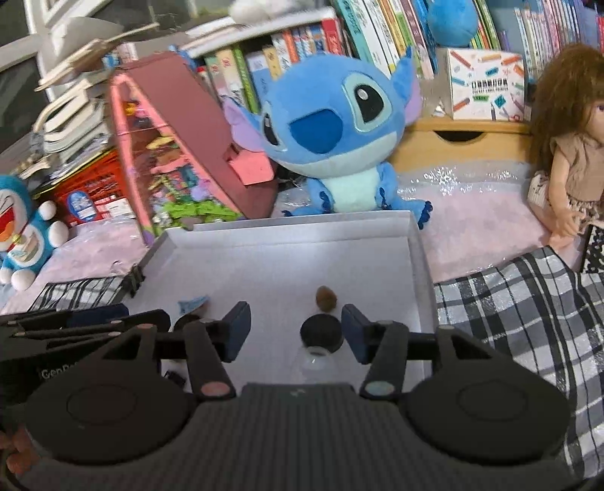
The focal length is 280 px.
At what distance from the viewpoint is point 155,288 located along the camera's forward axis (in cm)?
29.3

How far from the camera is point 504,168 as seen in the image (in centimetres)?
29.9

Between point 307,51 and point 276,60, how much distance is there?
0.046 m

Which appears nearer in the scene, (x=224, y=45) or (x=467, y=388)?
(x=467, y=388)

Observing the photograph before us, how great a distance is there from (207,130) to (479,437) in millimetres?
332

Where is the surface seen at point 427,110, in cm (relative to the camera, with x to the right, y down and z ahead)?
(16.9, -17.0, 31.4)

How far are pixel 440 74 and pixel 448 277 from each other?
0.264 meters

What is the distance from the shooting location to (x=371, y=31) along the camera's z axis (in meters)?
0.295

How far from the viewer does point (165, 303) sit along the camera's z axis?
0.273 metres

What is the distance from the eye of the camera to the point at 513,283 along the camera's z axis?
188 millimetres

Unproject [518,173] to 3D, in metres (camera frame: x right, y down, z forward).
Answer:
(0.304, -0.091, 0.292)

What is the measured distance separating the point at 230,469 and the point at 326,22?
372mm

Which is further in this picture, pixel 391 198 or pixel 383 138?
pixel 391 198

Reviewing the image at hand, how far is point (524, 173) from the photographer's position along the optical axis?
0.290 metres

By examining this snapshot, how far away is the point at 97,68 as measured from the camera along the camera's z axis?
1.003 feet

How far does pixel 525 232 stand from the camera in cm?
24.2

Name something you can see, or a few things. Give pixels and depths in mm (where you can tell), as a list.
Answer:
- pink triangular toy box (177,151)
- brown nut (325,298): 229 mm
- black disc (322,332): 207 mm
- plaid cloth (521,302): 172 mm
- shallow white box lid (287,234): 299 mm
- doll (570,151)
